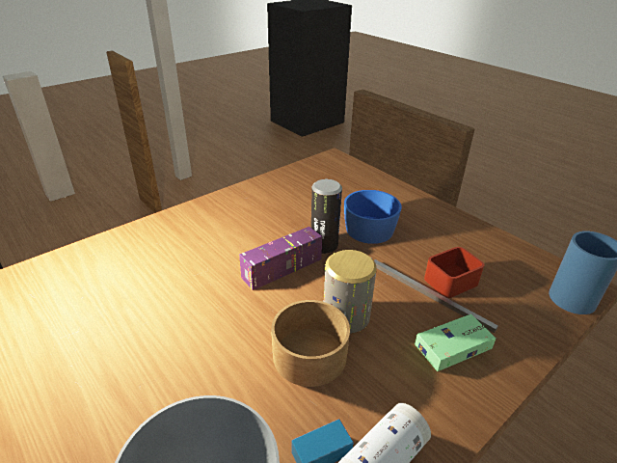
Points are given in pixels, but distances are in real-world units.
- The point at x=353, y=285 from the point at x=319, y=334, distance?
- 10.7 centimeters
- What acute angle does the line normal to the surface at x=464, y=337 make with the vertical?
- 0 deg
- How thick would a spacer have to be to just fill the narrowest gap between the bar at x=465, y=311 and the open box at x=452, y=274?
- 1.0 centimeters
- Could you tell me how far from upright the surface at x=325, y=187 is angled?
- 88 deg
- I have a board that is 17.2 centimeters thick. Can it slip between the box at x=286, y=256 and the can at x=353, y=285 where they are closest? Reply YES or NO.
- NO
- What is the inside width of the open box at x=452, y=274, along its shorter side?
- 5.7 centimeters
